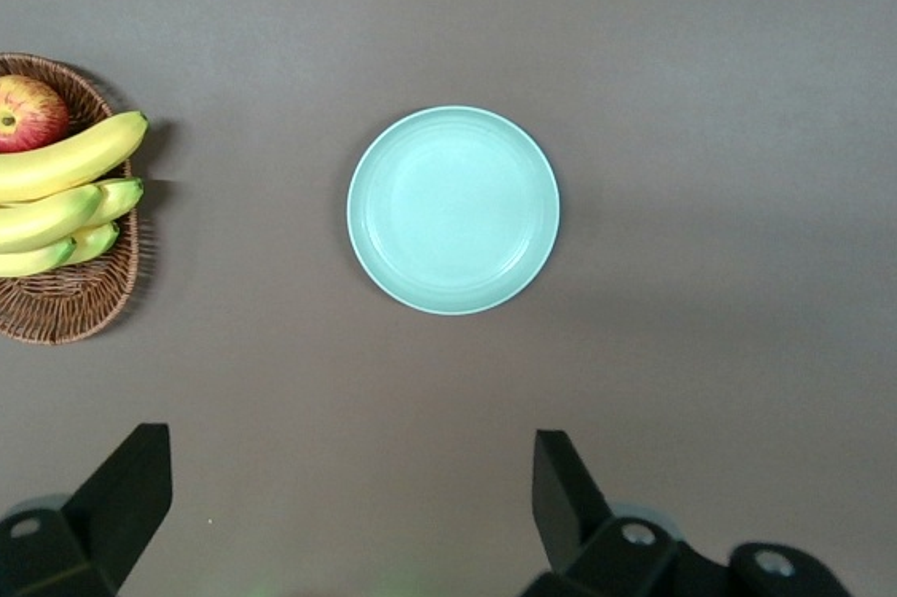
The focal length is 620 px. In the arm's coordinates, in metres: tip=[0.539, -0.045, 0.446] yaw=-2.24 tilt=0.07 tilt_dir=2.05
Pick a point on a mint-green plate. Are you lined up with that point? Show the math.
Mint-green plate: at (453, 193)
Going straight down, the gripper lands at: (394, 227)
Gap right in the picture ≈ 0.059 m
Gap up in the picture ≈ 0.032 m
Picture right, in the arm's axes = (cos(yaw), sin(yaw)) = (cos(-2.24), sin(-2.24)) = (-0.620, -0.784)
Picture up, in the arm's axes = (-sin(yaw), cos(yaw)) = (0.784, -0.620)
Move = gap right · picture right + gap up · picture up = 0.059 · (-0.620, -0.784) + 0.032 · (0.784, -0.620) = (-0.011, -0.066) m
New position = tip + move = (0.539, -0.045) + (-0.011, -0.066) = (0.528, -0.111) m
Distance to move = √((-0.011)² + (-0.066)²) = 0.067 m
Lined up (within 0.02 m)? 0.067 ≥ 0.02, so no
